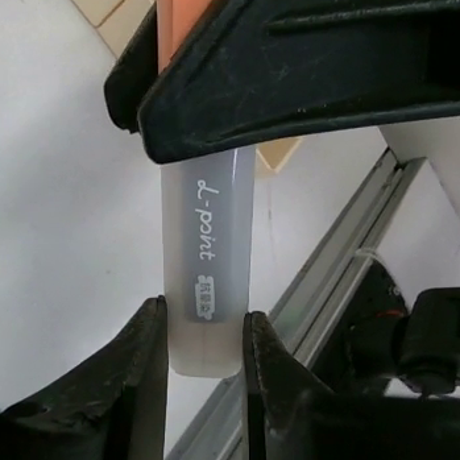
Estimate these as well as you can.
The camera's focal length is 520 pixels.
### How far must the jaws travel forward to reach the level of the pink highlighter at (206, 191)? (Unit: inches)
0.4 inches

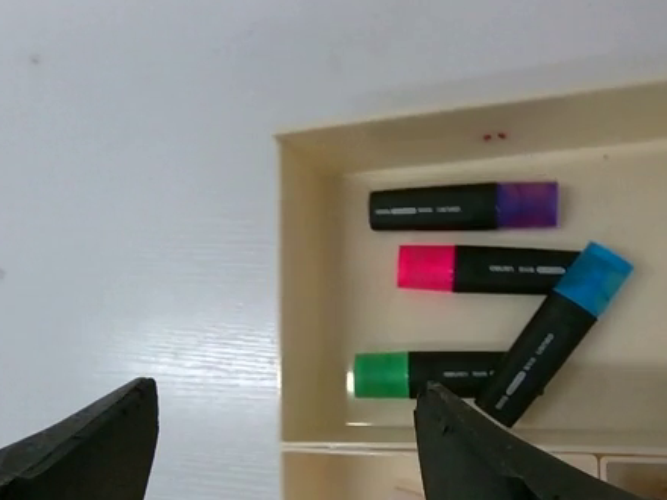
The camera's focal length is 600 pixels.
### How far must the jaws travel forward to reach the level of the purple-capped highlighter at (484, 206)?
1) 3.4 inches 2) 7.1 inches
2

